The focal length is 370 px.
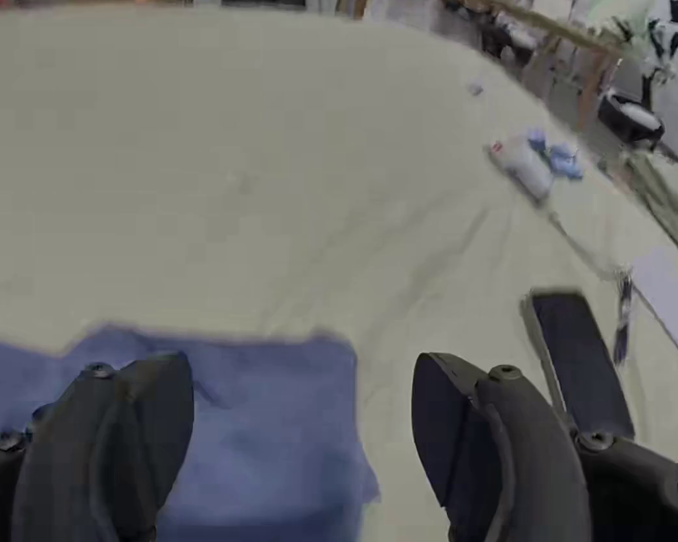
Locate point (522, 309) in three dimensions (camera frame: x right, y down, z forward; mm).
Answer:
(171, 42, 322)

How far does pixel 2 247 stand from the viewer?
0.230 m

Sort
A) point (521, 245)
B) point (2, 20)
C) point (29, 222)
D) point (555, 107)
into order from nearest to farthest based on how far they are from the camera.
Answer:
1. point (29, 222)
2. point (521, 245)
3. point (2, 20)
4. point (555, 107)

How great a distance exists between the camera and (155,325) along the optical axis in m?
0.243

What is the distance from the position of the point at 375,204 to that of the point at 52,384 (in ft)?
1.070

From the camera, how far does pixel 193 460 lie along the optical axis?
7.80 inches

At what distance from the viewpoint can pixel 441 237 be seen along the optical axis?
1.185 feet

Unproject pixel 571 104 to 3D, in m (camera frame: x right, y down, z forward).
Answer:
(2.482, -1.575, 3.087)

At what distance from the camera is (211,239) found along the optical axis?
0.300 meters

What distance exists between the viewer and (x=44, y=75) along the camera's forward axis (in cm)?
39.2

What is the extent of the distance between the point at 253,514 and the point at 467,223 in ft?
1.084

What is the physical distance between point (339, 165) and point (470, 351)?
0.242 meters

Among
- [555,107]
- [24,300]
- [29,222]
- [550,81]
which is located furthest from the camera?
[550,81]

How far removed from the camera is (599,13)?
3181 mm

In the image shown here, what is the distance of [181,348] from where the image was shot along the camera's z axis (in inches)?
9.33

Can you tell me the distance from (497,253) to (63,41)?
828 millimetres

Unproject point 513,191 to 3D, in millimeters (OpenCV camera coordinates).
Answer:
(234, -96, 448)

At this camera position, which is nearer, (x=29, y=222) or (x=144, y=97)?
(x=29, y=222)

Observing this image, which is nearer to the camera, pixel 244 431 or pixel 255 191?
pixel 244 431

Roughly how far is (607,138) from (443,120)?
3292 millimetres

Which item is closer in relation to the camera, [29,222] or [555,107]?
[29,222]

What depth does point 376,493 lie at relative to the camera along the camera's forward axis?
209mm

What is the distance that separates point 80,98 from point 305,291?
1.349 ft
